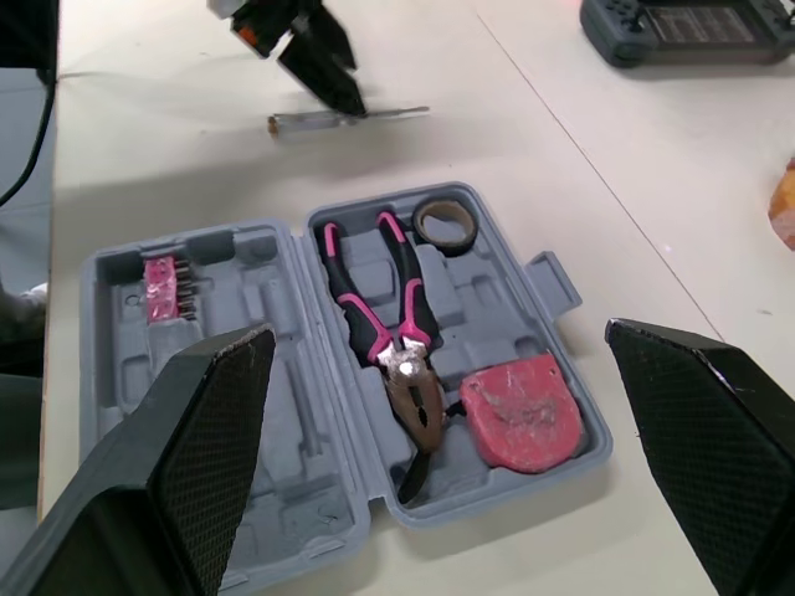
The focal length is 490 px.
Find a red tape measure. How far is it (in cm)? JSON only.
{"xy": [522, 416], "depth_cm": 24.7}
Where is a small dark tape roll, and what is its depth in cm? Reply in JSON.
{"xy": [441, 224], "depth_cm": 32.9}
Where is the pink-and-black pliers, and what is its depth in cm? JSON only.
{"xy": [415, 313], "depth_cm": 27.9}
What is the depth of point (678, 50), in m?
0.443
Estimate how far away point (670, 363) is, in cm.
7.9
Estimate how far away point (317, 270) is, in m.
0.291
